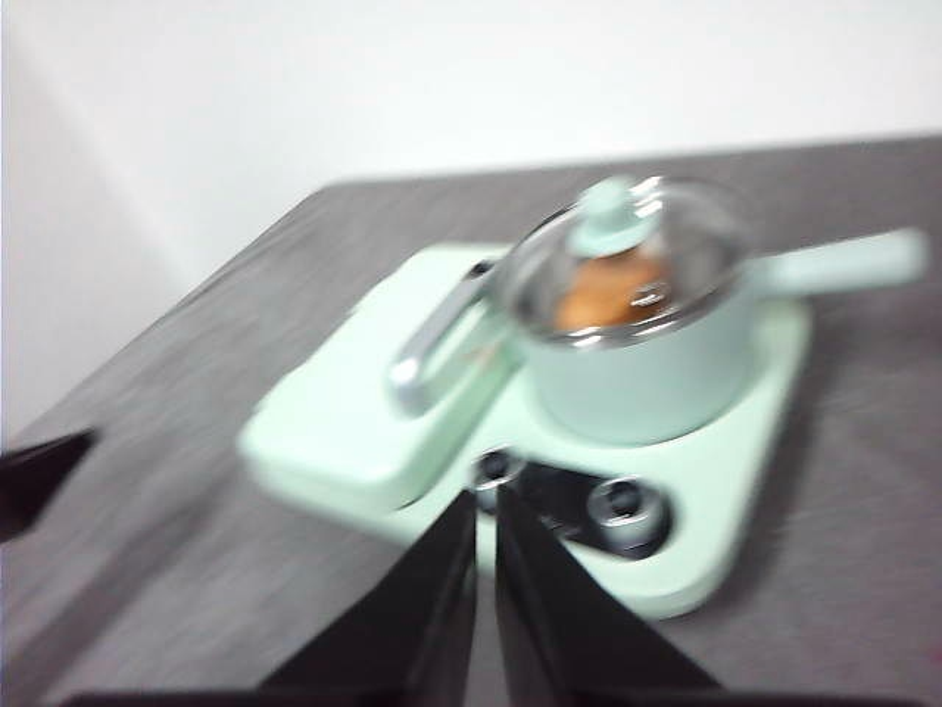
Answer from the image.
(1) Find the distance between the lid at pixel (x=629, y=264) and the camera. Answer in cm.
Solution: Close to 39.1 cm.
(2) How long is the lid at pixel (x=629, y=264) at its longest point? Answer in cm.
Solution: I make the lid at pixel (x=629, y=264) about 15.3 cm.
